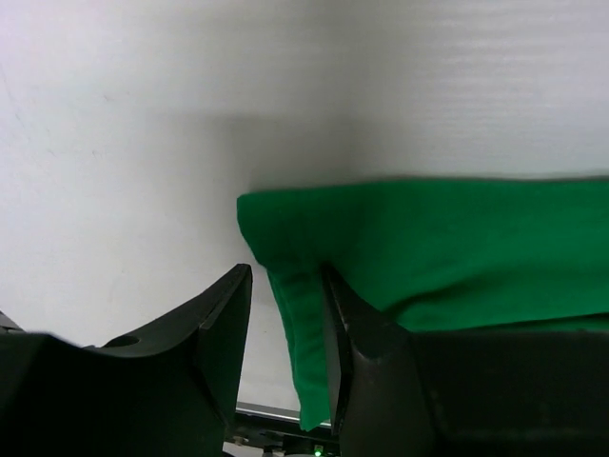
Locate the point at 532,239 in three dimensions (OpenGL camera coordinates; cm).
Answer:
(7.4, -0.2, -11.7)

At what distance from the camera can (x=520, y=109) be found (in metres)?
0.09

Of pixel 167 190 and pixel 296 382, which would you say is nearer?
pixel 167 190

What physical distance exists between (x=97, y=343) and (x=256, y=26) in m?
0.26

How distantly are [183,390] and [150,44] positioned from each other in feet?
0.28

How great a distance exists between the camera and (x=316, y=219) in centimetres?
13.0

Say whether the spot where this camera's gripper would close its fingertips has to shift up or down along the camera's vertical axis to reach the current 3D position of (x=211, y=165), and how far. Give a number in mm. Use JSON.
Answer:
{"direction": "up", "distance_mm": 39}

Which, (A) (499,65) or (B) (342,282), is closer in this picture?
(A) (499,65)

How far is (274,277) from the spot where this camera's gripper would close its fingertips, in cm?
0.7

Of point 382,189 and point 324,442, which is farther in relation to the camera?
point 324,442

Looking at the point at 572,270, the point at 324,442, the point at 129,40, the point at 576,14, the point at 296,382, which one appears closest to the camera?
the point at 576,14

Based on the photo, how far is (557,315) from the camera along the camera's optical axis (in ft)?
0.44

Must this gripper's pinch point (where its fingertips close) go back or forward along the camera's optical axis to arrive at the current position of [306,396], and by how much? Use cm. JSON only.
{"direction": "forward", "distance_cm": 5.9}

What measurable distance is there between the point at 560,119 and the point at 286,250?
9.3 cm

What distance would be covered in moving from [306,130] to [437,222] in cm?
5.1

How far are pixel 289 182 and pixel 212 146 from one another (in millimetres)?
28

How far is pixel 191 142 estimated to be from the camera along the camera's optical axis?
12.1 centimetres

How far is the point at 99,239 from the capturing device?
171 mm

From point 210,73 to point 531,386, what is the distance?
100mm

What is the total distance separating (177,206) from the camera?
144mm

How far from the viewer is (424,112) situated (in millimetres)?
99

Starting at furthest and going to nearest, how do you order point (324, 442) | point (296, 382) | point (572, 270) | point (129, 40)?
point (324, 442) → point (296, 382) → point (572, 270) → point (129, 40)

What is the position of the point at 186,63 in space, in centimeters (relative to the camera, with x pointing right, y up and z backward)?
(-3.0, 4.6, -10.1)

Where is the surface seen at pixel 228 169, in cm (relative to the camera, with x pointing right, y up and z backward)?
(-2.3, 2.1, -12.6)

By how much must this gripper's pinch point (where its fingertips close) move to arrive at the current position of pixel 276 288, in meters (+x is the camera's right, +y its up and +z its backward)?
(-0.004, -0.008, -0.011)

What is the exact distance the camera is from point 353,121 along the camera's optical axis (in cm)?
10.5

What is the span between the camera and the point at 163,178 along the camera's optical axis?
0.442ft
